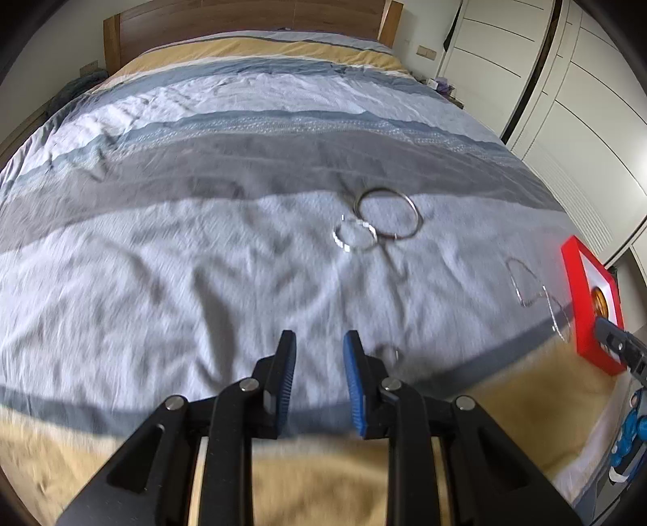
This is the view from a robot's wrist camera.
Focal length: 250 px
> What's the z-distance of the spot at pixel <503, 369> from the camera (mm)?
Roughly 159 millimeters.
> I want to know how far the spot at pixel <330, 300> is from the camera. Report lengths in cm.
Roughly 17.6 centimeters.
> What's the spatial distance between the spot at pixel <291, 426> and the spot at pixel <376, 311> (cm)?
Roughly 9.9 centimeters.
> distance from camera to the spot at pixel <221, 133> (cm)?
Roughly 28.5 centimeters.
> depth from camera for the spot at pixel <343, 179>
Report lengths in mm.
Roughly 253 millimeters.
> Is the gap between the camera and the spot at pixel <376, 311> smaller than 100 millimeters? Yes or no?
No.
